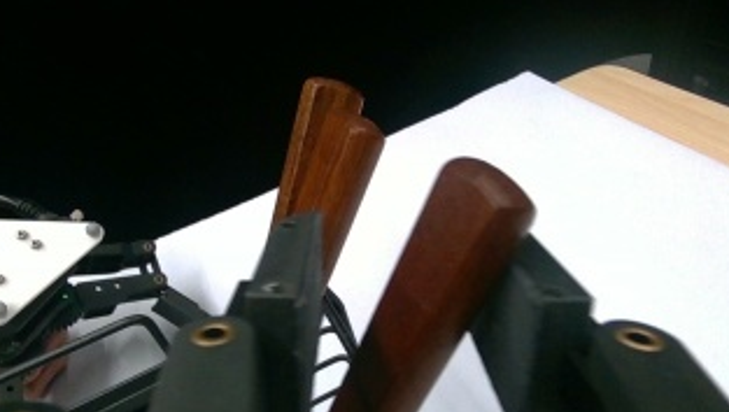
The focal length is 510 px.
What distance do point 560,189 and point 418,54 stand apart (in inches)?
32.78

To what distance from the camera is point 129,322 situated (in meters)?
0.29

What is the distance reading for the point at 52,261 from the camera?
21.4 cm

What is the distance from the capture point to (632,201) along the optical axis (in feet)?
1.11

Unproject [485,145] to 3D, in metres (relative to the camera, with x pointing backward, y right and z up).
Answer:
(-0.410, 0.096, 0.048)

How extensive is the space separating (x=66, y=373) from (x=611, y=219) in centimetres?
35.6

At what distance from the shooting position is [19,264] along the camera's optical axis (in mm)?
206

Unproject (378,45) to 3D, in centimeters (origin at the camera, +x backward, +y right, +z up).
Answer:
(-107.0, 2.8, 33.7)

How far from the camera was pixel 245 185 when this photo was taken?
1119 millimetres

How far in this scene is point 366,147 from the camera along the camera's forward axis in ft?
0.38

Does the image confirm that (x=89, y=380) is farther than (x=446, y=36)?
No

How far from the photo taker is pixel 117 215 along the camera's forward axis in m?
1.03

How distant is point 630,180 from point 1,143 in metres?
0.98

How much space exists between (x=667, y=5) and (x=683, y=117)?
1.09 metres

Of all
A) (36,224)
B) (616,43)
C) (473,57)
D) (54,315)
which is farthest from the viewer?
(616,43)

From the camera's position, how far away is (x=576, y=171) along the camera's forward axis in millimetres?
369

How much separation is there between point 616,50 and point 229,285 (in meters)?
1.37

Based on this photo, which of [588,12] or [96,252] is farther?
[588,12]

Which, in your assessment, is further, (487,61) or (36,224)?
(487,61)

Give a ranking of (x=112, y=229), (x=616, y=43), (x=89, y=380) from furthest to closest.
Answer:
(x=616, y=43)
(x=112, y=229)
(x=89, y=380)

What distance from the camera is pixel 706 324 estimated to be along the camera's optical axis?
10.32 inches

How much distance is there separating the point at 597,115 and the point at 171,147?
821 mm

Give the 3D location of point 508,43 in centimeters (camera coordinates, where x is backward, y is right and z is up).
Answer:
(-121.5, 34.0, 38.5)
